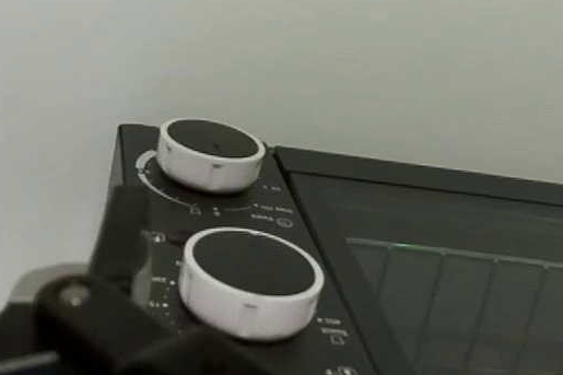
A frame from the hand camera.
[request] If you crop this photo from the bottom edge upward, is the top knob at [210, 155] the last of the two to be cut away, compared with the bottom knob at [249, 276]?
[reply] Yes
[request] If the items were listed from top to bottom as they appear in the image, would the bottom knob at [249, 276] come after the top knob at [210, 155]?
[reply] Yes
